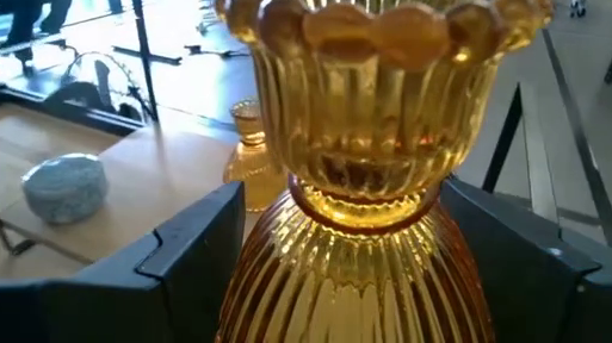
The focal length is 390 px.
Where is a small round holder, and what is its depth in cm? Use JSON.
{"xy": [66, 182], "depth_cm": 32.2}
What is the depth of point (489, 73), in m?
0.063
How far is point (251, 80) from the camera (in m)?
2.832
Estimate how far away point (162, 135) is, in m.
0.469
